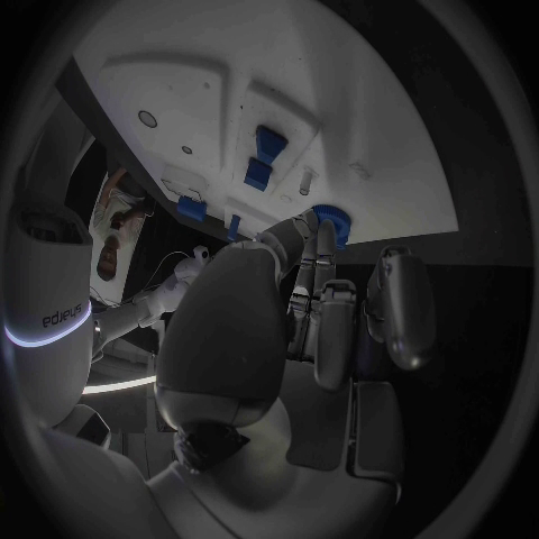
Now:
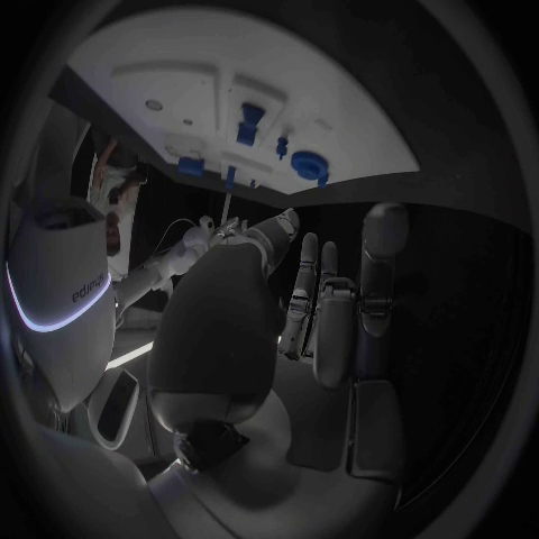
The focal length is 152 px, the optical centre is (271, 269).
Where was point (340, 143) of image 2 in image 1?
[375, 196]
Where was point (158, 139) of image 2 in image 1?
[157, 169]
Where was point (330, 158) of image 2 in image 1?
[356, 216]
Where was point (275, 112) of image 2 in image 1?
[299, 147]
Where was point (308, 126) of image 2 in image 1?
[338, 171]
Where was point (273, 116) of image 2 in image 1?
[295, 152]
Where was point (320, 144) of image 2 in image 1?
[348, 196]
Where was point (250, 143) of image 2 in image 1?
[262, 187]
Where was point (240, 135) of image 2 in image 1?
[250, 174]
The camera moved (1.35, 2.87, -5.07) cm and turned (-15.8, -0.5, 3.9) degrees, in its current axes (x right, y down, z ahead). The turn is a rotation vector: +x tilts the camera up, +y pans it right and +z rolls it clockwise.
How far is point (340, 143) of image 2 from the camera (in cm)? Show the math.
Same point in image 1: (375, 196)
Lens distortion: too large to triangulate
Depth ≈ 15.3 cm
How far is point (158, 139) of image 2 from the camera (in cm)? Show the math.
Same point in image 1: (157, 169)
Lens distortion: too large to triangulate
Depth ≈ 20.9 cm
